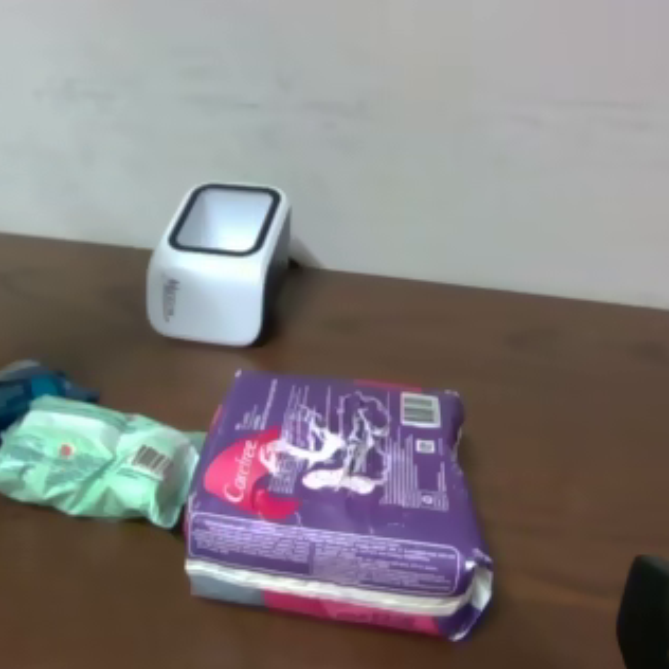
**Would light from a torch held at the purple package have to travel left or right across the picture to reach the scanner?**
left

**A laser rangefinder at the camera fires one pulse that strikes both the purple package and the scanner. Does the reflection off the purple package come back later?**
no

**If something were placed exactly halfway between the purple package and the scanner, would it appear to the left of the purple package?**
yes

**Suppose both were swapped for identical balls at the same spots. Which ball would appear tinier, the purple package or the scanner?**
the scanner

